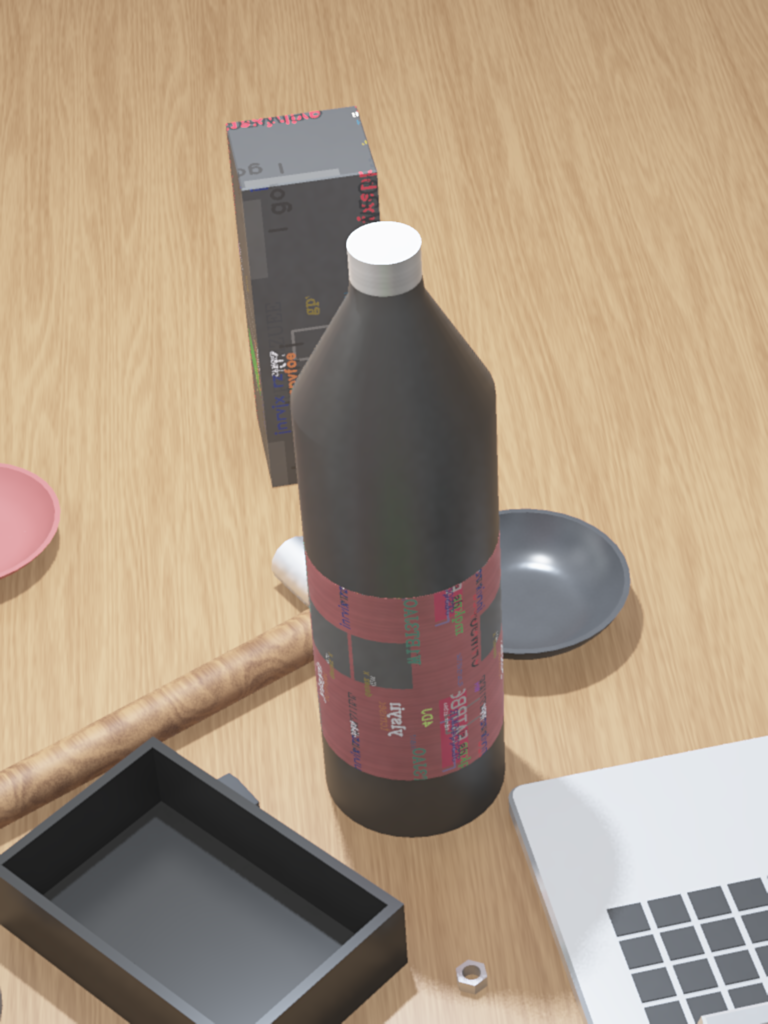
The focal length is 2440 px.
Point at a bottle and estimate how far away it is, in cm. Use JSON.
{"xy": [402, 549], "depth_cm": 104.0}
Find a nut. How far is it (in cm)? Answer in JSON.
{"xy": [471, 970], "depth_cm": 109.4}
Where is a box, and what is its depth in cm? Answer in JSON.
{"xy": [295, 248], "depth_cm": 125.9}
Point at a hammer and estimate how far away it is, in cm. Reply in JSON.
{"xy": [166, 705], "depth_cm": 120.1}
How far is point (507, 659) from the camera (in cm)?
124.8
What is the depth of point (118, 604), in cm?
129.4
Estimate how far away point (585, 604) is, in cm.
126.8
